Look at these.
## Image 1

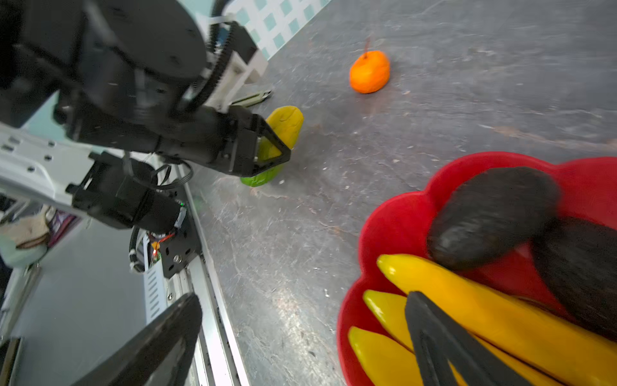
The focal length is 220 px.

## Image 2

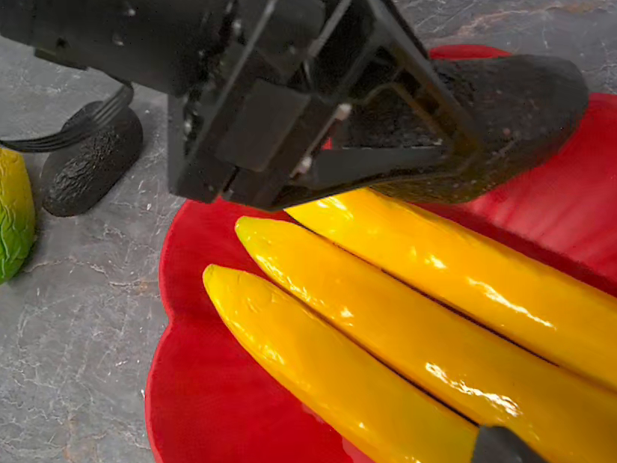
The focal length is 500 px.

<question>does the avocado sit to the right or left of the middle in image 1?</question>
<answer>Right.</answer>
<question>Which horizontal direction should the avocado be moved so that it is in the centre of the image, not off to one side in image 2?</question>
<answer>Right.</answer>
